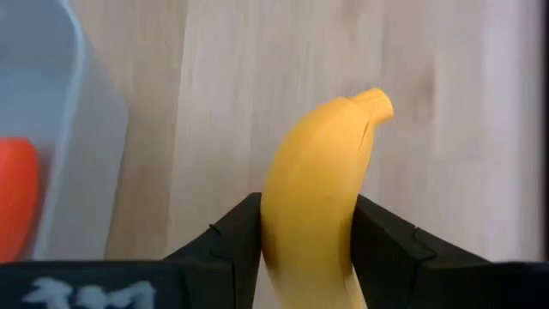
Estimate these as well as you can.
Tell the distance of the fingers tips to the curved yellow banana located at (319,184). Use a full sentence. From the fingertips, the distance to the curved yellow banana located at (319,184) comes to 24 mm.
